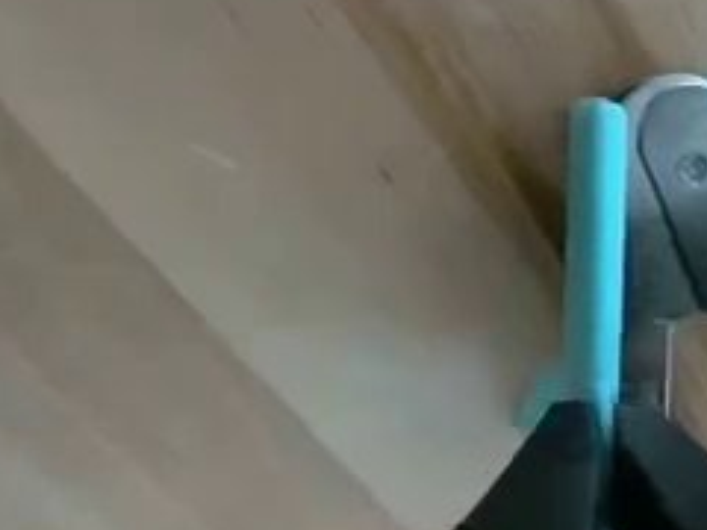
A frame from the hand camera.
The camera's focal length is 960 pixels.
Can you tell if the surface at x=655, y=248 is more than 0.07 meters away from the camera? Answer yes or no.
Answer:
Yes
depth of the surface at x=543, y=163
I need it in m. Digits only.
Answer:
0.110
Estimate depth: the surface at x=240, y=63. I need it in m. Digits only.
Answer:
0.103
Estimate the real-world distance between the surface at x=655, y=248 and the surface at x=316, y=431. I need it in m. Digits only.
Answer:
0.047
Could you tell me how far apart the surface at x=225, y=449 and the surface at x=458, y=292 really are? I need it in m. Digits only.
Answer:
0.034
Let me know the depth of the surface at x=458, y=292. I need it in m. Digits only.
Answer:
0.115
